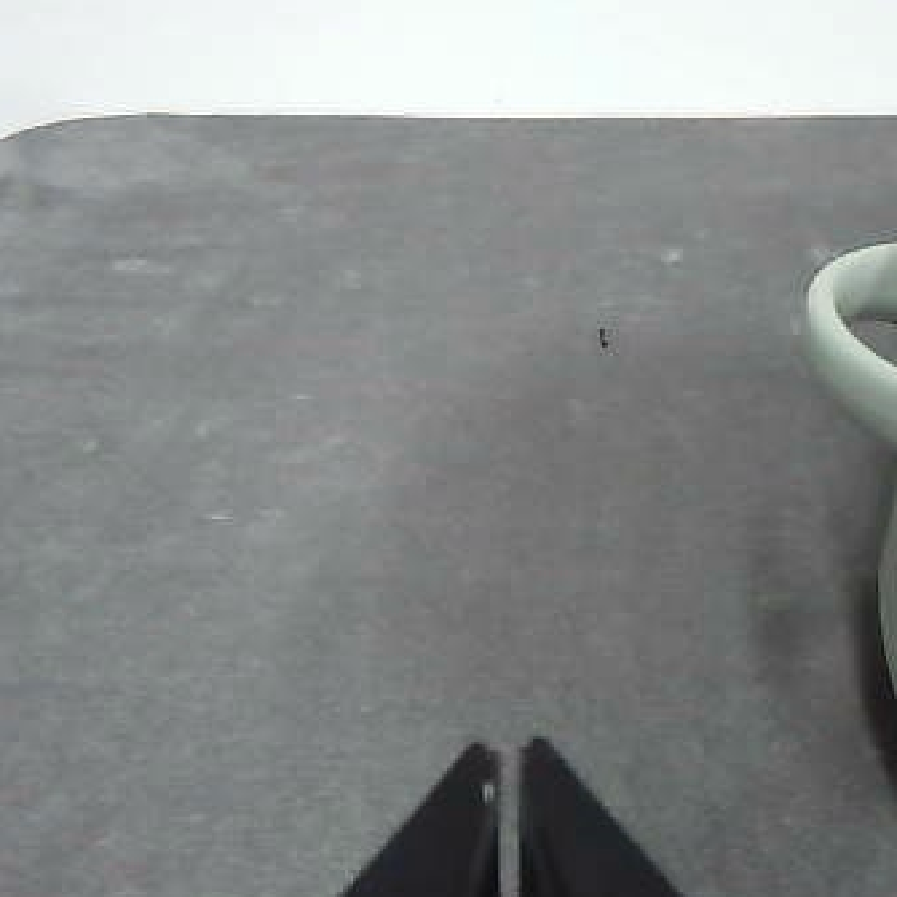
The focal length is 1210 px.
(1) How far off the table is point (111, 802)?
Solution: about 0 mm
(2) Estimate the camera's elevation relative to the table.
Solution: about 212 mm
